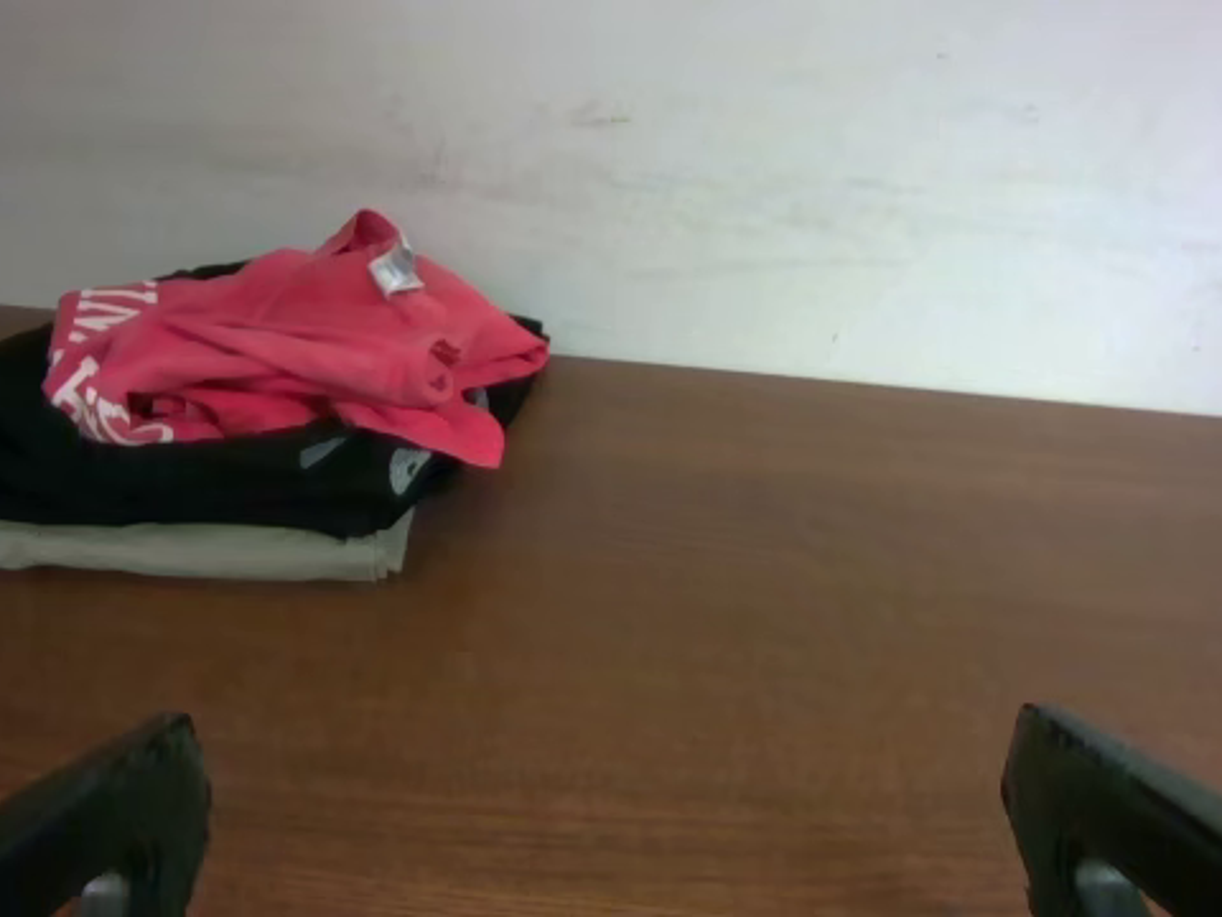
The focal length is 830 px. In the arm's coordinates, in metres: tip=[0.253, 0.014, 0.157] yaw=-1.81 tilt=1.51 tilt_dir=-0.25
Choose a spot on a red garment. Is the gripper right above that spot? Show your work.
Red garment: at (250, 352)
Going straight down, the gripper lands: below the picture
Gap right in the picture ≈ -0.167 m
Gap up in the picture ≈ 0.306 m
Picture right, in the arm's axes = (cos(yaw), sin(yaw)) = (cos(-1.81), sin(-1.81)) = (-0.237, -0.972)
Picture up, in the arm's axes = (-sin(yaw), cos(yaw)) = (0.972, -0.237)
Move = gap right * picture right + gap up * picture up = -0.167 * (-0.237, -0.972) + 0.306 * (0.972, -0.237) = (0.337, 0.090) m
New position = tip + move = (0.253, 0.014) + (0.337, 0.090) = (0.590, 0.104) m
Length of the move = sqrt(0.337^2 + 0.090^2) = 0.349 m
Lined up (within 0.02 m)? 0.349 >= 0.02, so no
